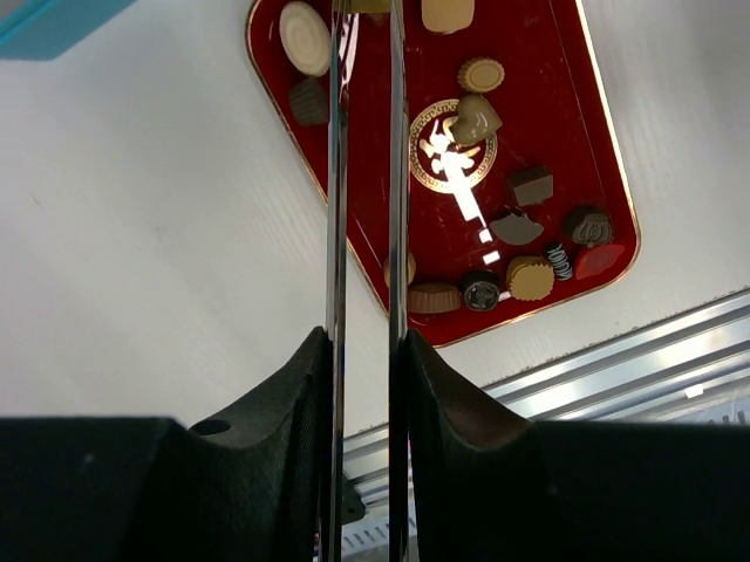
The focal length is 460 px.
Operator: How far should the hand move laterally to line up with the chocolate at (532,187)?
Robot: Right: 3.8 inches.
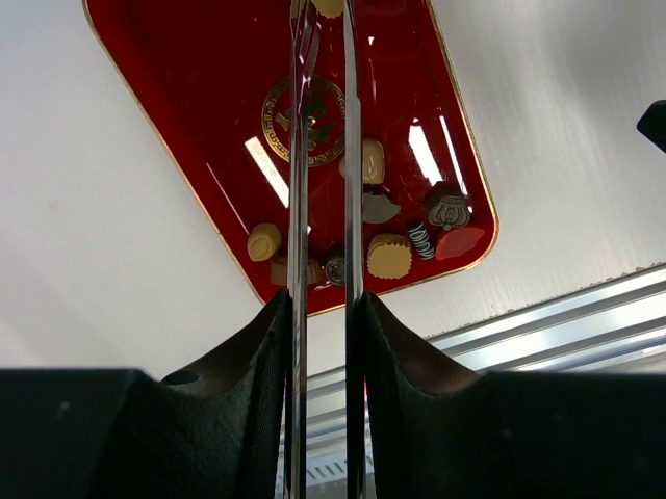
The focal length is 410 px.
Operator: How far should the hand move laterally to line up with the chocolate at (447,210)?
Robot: Right: 2.8 inches.
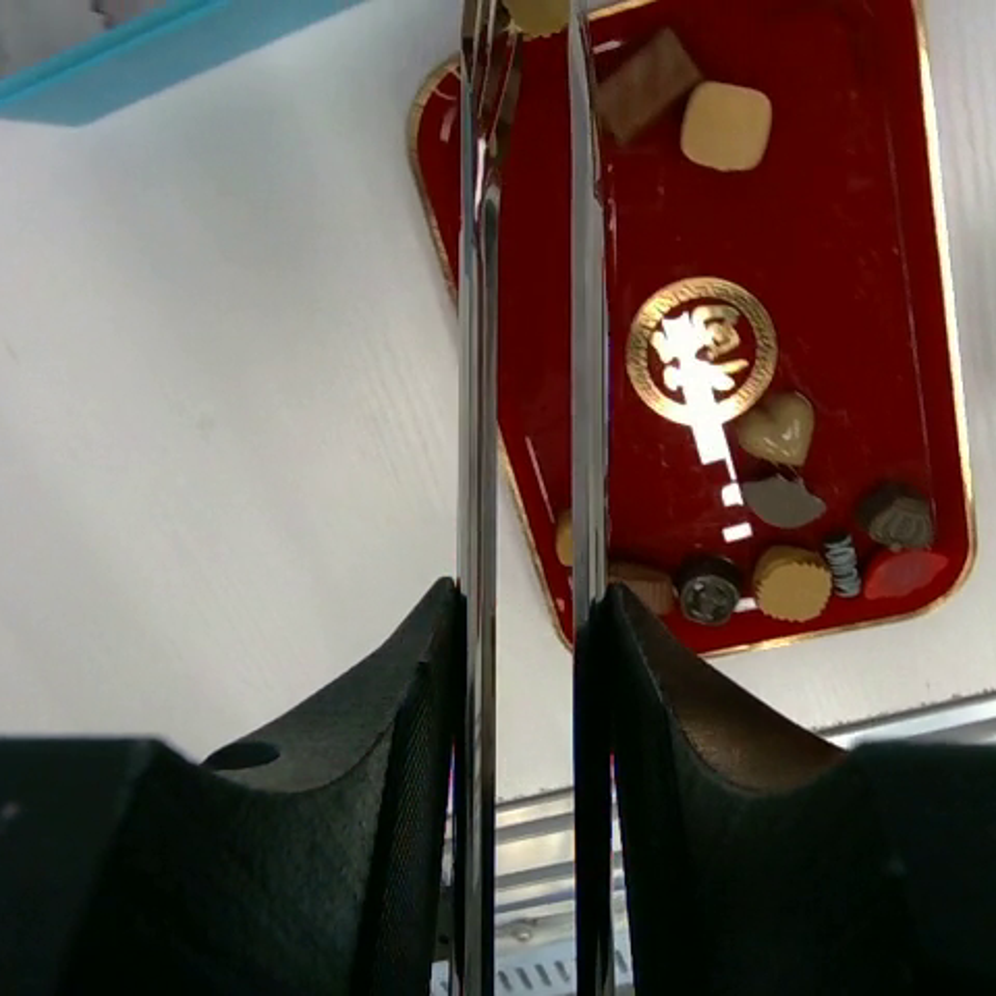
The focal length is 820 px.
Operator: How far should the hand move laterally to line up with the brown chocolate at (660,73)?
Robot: Right: 1.6 inches.
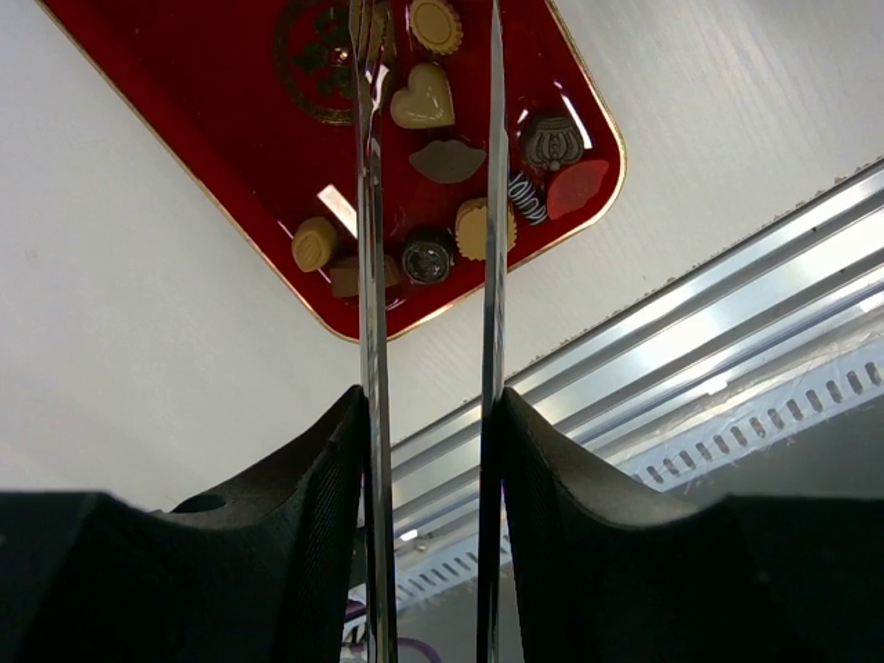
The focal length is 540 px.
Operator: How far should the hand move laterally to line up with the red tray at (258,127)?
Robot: Left: 3.2 inches.
